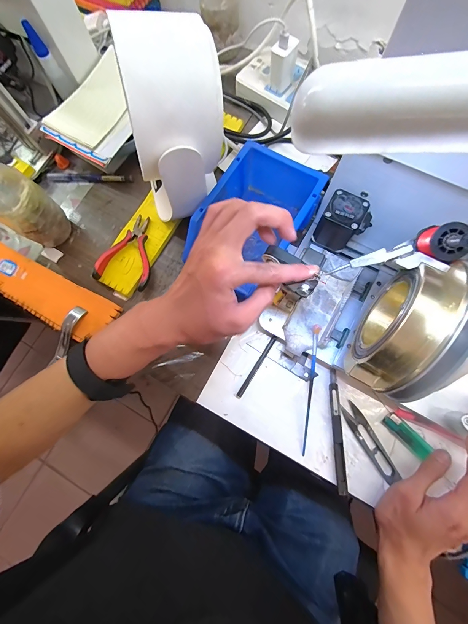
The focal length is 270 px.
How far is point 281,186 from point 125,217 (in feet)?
0.824

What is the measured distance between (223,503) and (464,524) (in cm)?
30.8

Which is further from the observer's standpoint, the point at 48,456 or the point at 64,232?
the point at 48,456

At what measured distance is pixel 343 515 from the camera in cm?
41.7

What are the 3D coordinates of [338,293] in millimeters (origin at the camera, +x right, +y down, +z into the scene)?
(140, -24, 366)

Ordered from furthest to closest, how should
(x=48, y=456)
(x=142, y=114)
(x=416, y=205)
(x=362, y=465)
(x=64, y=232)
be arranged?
1. (x=48, y=456)
2. (x=64, y=232)
3. (x=362, y=465)
4. (x=416, y=205)
5. (x=142, y=114)

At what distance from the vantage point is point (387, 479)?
0.331 meters

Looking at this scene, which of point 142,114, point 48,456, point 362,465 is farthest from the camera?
point 48,456

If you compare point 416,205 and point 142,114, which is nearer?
point 142,114

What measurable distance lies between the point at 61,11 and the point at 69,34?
26 millimetres

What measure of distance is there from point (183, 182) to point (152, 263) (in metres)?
0.132

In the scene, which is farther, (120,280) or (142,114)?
(120,280)

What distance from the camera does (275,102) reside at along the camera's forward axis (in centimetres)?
44.6

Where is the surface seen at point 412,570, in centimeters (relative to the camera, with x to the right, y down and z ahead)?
(18.3, 26.5, 28.0)

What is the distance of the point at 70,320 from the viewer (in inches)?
14.86

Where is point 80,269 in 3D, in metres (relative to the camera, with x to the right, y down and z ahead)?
(-0.238, -0.066, 0.424)

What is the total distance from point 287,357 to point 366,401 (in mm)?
117

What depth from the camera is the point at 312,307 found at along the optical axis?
366 mm

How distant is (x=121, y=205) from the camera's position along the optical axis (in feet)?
1.466

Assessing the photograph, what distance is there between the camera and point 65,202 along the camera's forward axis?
0.456m

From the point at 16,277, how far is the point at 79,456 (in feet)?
3.080

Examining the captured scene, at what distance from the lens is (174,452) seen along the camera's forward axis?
0.456m

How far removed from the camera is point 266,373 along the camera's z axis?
36.9cm
